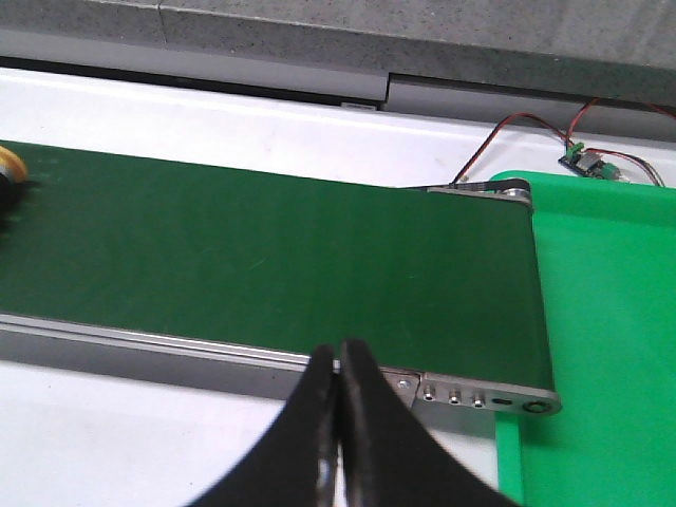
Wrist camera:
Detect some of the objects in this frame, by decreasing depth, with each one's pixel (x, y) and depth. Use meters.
1. dark green board: [606, 250], 0.449 m
2. dark green board: [437, 283], 0.341 m

